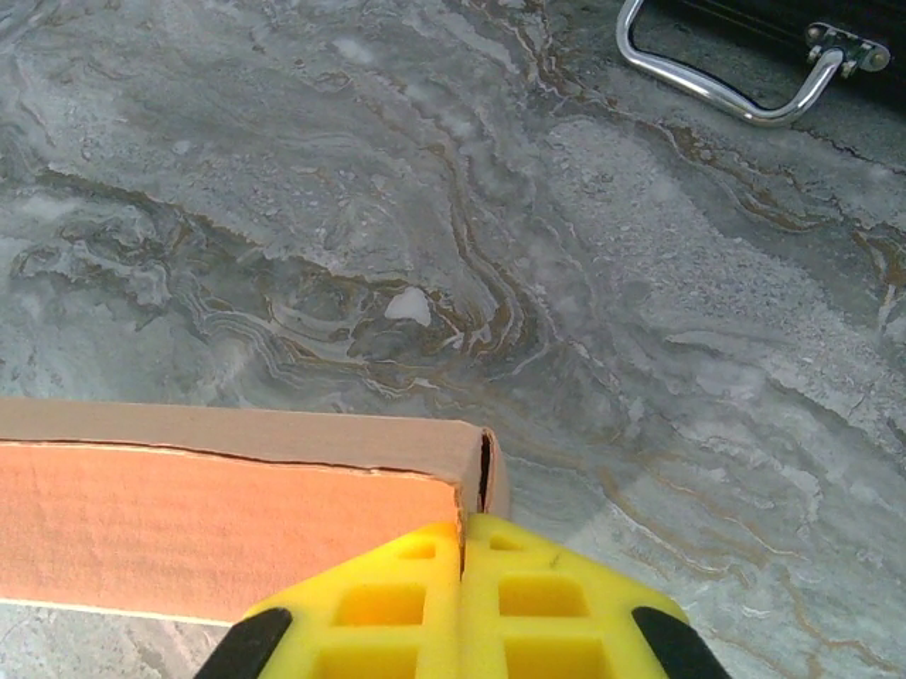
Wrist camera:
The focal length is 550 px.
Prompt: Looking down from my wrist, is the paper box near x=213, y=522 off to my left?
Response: Yes

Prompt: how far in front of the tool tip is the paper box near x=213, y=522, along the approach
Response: 0.006 metres

